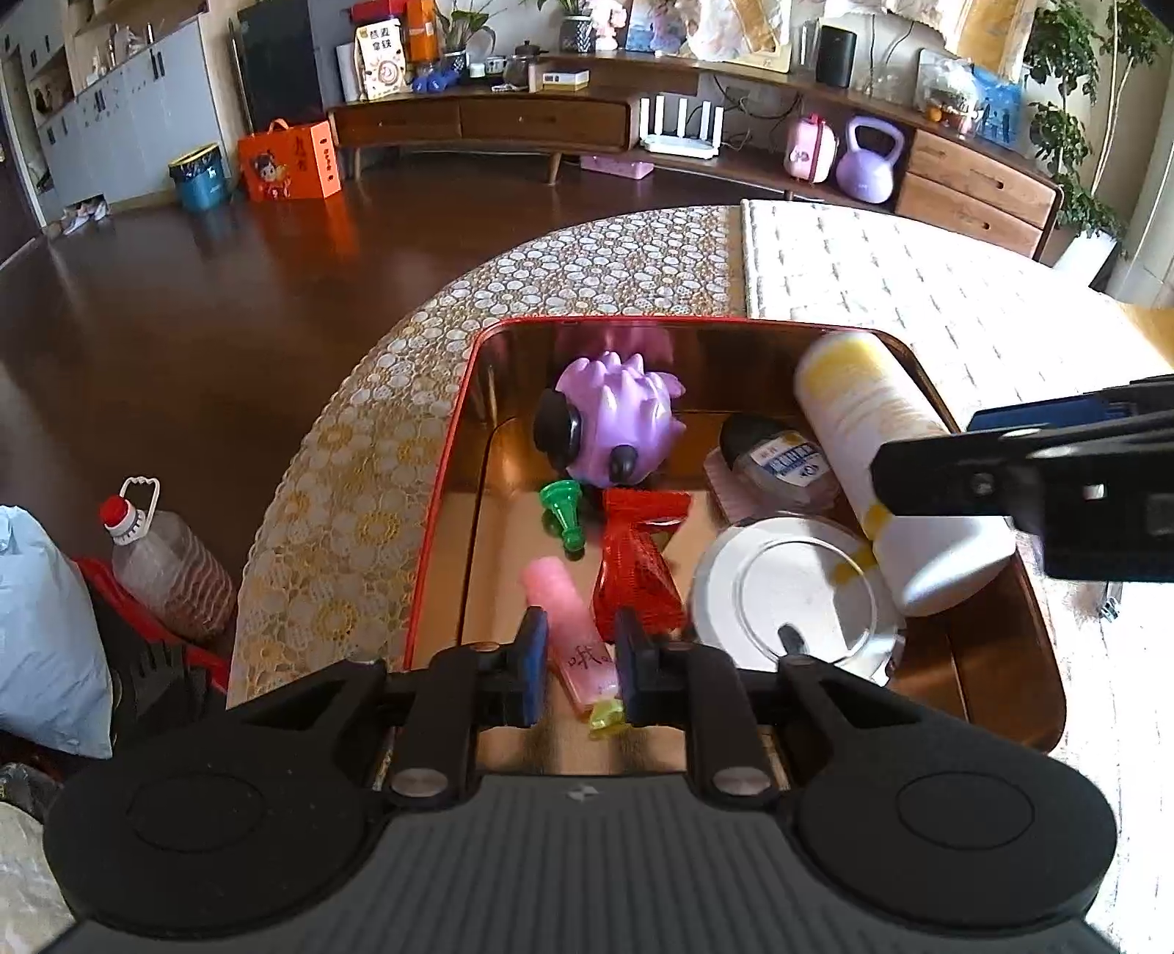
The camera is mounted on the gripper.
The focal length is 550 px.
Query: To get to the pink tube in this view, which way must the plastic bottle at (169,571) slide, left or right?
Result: Right.
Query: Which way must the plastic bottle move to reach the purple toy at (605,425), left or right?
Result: Right.
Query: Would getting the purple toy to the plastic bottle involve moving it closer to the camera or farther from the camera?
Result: Farther.
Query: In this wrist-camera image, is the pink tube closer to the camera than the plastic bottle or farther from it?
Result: Closer.
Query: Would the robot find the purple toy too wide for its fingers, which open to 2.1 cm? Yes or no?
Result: Yes.
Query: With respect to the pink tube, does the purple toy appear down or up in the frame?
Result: Up.
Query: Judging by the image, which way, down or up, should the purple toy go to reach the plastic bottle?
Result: Down.
